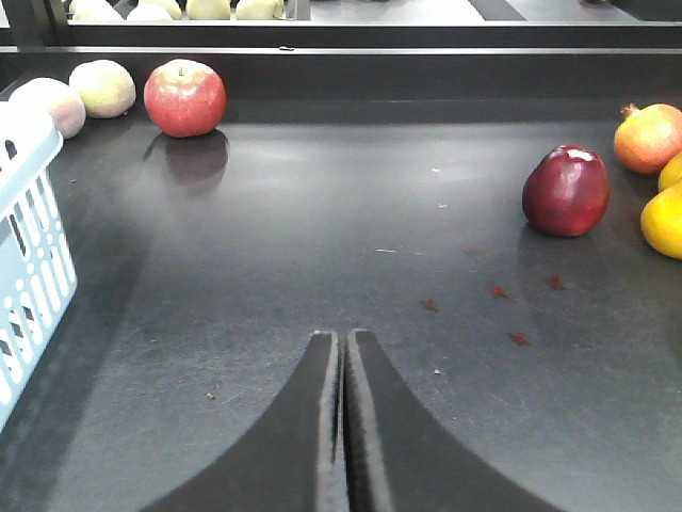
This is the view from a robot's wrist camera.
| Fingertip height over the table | 224 mm |
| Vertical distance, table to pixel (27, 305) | 56 mm |
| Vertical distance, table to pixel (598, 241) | 0 mm |
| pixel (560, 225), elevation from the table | 26 mm |
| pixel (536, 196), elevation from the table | 46 mm |
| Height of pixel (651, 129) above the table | 68 mm |
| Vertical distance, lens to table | 320 mm |
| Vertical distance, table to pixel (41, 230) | 89 mm |
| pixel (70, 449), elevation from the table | 0 mm |
